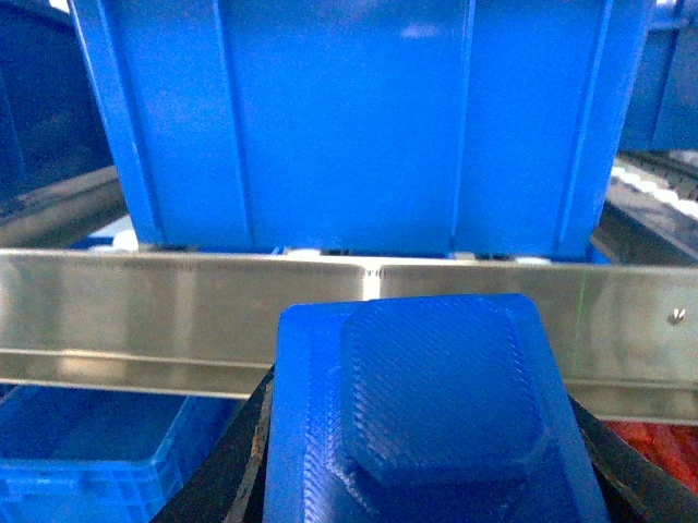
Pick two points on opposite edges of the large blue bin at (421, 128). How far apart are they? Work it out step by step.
Real span ≈ 31.0 cm
Endpoints: (107, 128), (621, 128)
Span in pixels = 621 - 107 = 514 px
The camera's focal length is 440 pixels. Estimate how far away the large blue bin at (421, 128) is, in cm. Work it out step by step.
Distance from the camera = focal length × real span / span in pixels = 440 × 31.0 / 514 = 26.5 cm
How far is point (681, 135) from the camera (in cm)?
64.6
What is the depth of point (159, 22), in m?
0.247
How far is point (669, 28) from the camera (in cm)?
58.4
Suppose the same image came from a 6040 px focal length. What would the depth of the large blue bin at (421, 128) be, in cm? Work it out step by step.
Distance from the camera = focal length × real span / span in pixels = 6040 × 31.0 / 514 = 364.3 cm
